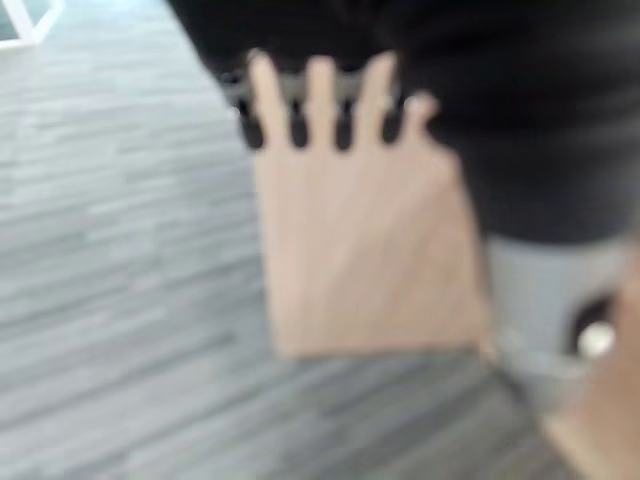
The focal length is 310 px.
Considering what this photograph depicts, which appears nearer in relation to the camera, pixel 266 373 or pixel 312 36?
pixel 312 36

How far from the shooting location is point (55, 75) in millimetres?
1237

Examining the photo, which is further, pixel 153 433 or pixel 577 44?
pixel 153 433

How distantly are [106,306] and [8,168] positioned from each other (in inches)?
24.81

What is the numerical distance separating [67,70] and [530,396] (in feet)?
5.936

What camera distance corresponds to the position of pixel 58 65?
51.21 inches

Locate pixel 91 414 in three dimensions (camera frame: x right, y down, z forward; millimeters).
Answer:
(-366, 243, 487)

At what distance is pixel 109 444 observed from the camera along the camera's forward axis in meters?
0.462

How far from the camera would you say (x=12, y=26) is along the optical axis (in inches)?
58.49

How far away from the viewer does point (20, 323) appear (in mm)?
583

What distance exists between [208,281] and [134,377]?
0.687 ft

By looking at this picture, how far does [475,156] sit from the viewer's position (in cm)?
7.8

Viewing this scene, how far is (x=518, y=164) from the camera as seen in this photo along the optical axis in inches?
2.87

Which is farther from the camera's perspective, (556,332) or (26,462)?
(26,462)

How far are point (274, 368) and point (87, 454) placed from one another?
288mm

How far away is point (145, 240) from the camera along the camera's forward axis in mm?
717

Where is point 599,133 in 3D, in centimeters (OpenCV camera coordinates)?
(6.1, -2.8, 6.9)

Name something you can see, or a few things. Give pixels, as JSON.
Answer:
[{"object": "wooden panel", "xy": [365, 259]}]
